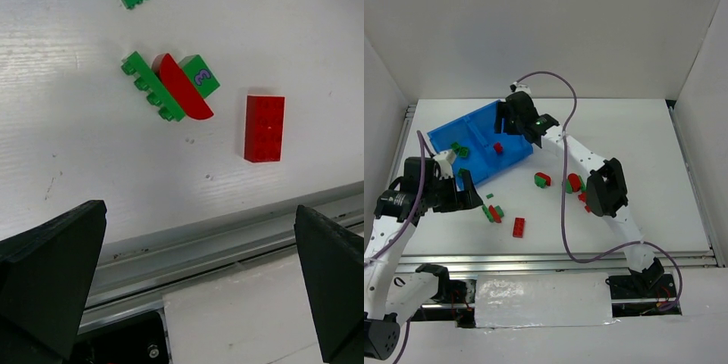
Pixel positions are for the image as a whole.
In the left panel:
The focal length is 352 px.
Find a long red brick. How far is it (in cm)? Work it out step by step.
Position in the image: (264, 128)
Endpoints: (262, 162), (265, 95)
Span in the image = sqrt((265 - 262)**2 + (162 - 95)**2) = 67 px
Physical span ~ 6.3 cm
Depth = focal length * physical span / span in the image = 352 * 6.3 / 67 = 33.1 cm
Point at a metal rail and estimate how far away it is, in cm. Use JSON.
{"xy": [230, 236], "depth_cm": 37.9}
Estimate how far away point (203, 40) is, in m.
0.311
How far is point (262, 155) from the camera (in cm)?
34.0
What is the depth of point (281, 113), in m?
0.338
